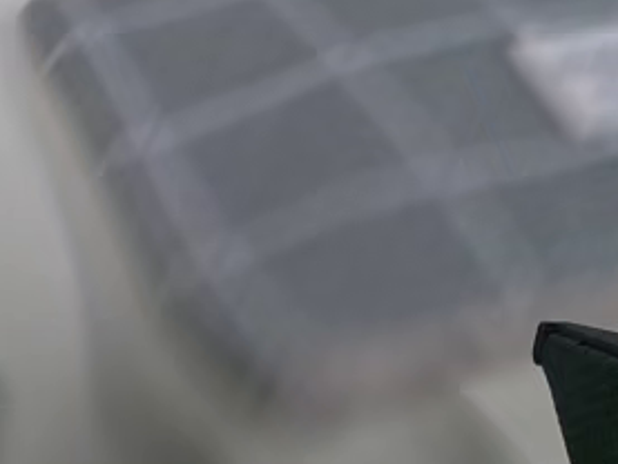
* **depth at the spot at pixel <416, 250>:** 150 millimeters
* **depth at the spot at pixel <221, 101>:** 172 millimeters
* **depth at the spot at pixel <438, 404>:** 136 millimeters
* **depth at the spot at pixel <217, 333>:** 137 millimeters
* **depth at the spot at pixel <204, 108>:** 170 millimeters
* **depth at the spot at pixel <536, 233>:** 158 millimeters
